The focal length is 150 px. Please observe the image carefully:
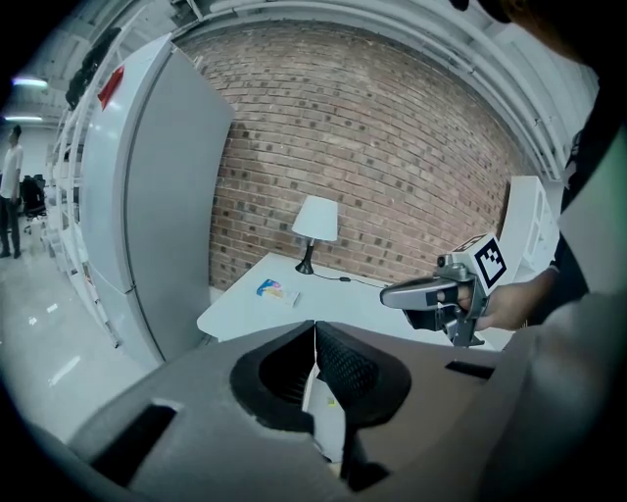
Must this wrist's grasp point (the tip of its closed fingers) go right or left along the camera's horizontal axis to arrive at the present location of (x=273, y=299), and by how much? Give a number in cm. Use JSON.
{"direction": "left", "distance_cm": 12.8}

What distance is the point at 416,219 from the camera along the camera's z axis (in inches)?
30.73

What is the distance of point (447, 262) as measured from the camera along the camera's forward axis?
0.19 meters

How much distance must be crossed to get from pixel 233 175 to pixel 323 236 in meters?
0.64

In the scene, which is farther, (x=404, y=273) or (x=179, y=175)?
(x=404, y=273)

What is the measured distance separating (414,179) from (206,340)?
1752 mm

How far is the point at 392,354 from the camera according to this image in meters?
0.05

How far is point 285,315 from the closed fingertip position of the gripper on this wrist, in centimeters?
36.0

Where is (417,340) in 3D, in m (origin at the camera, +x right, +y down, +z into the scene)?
(0.386, 0.337, 0.412)

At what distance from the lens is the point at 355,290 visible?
68.3cm

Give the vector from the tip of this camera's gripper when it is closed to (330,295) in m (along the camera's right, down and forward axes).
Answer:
(0.074, 0.147, 0.483)

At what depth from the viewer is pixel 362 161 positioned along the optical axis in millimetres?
712

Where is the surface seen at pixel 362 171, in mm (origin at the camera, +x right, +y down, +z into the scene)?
(283, -415, 727)

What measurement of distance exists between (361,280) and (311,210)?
1.632ft

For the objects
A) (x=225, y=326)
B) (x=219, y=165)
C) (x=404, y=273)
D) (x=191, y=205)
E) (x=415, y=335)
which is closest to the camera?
(x=225, y=326)

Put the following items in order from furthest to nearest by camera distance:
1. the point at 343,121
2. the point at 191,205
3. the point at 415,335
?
the point at 343,121
the point at 191,205
the point at 415,335

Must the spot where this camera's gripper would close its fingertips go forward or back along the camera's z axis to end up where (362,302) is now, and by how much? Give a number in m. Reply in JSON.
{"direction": "forward", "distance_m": 0.490}

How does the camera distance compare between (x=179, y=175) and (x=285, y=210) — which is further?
(x=285, y=210)

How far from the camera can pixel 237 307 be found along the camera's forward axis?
0.39 metres

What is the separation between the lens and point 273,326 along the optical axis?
1.222 feet

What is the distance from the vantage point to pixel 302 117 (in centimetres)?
65.7

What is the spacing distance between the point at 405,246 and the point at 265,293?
0.83m

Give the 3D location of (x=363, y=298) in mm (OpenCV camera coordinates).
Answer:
(242, 234, 634)

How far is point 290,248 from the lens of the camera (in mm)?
857

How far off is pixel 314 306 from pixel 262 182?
2.253 ft

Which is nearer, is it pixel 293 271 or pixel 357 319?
pixel 357 319

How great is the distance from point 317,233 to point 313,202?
13.8cm
